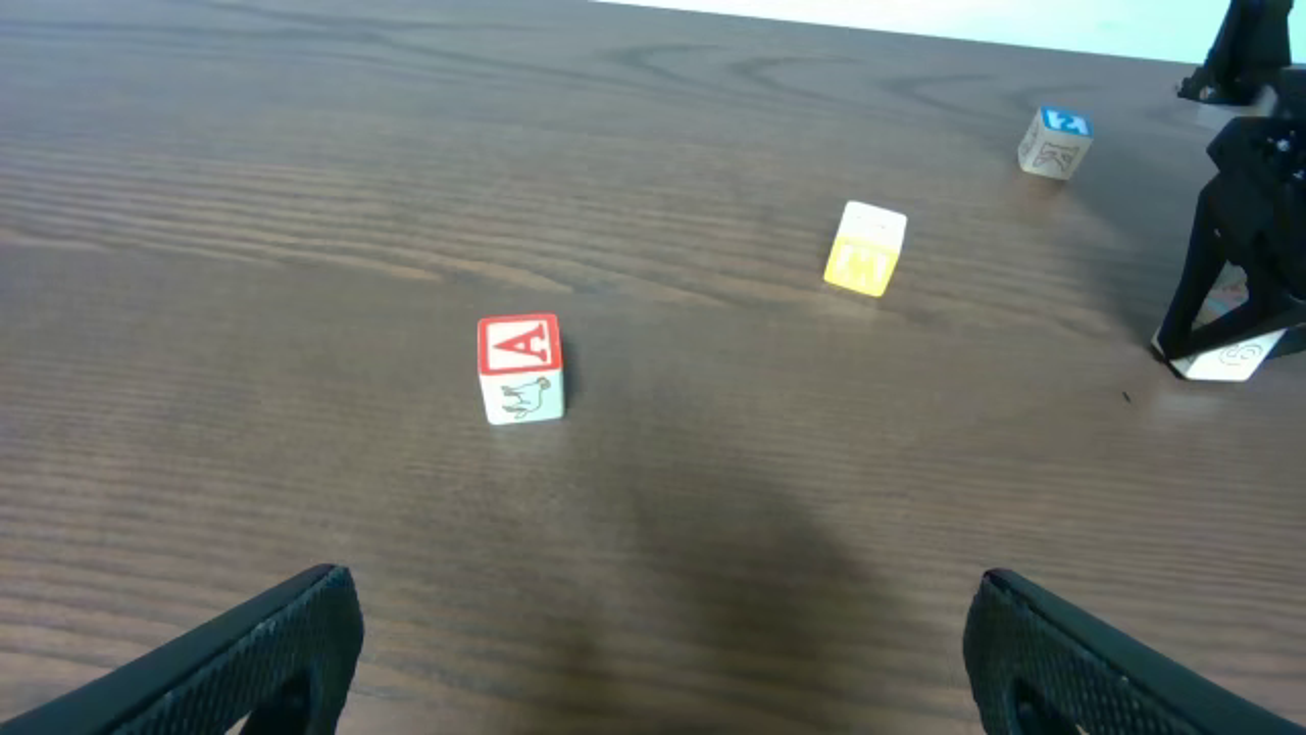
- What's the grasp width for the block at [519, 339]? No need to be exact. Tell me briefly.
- Approximately 3 cm.
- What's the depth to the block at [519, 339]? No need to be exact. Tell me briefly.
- Roughly 25 cm.
